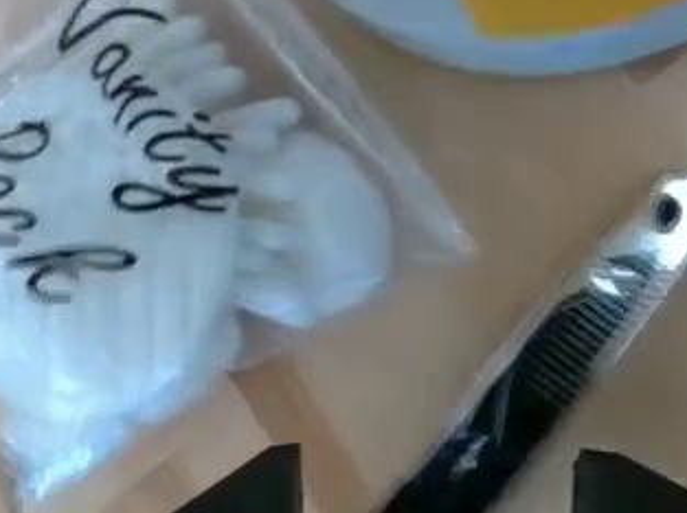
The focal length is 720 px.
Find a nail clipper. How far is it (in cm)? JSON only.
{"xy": [534, 393], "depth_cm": 11.7}
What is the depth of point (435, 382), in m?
0.12
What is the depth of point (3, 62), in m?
0.12
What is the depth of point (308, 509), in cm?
13.3
